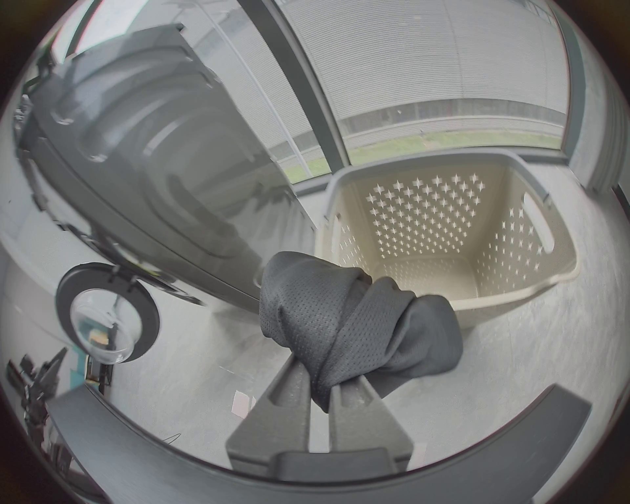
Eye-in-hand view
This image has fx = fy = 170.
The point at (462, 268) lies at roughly 41.5 cm from the camera.
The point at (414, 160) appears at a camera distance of 25.8 cm.
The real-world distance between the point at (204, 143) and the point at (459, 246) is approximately 64.9 cm.
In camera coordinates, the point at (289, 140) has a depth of 71.5 cm.
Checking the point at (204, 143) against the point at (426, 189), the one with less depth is the point at (204, 143).
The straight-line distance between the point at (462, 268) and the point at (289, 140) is 86.6 cm.
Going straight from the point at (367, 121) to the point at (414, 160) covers 54.9 cm.
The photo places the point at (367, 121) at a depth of 62.0 cm.
